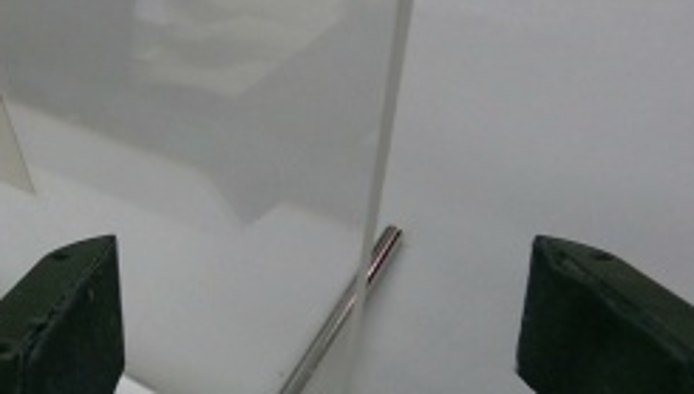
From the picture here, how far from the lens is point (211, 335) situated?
0.155 meters

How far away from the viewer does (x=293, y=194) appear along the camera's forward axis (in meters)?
0.186

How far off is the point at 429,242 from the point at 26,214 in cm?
12.3

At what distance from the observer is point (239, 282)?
0.546 feet

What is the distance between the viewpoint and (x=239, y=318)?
0.521 feet

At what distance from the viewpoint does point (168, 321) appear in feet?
0.518

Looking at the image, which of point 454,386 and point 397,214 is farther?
point 397,214

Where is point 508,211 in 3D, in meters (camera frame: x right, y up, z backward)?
(0.045, -0.004, -0.181)

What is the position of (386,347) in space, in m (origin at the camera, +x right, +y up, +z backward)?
(0.009, -0.037, -0.154)

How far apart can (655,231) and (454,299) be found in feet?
0.194

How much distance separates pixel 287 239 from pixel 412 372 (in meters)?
0.052

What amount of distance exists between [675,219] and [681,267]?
1.6 centimetres

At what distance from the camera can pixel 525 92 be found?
21.4 cm

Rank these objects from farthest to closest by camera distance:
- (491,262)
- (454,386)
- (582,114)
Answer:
(582,114) → (491,262) → (454,386)

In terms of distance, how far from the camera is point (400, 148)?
0.650 feet

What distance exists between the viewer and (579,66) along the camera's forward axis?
0.222 meters

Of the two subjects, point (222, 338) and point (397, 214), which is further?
point (397, 214)

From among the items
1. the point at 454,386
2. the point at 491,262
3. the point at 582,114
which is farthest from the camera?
the point at 582,114

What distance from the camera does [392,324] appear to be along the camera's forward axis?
0.158 m

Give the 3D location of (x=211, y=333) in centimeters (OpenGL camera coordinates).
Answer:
(-3.5, -3.5, -15.6)

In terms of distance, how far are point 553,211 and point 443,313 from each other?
47 mm

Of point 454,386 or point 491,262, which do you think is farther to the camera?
point 491,262

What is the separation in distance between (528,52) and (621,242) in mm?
83
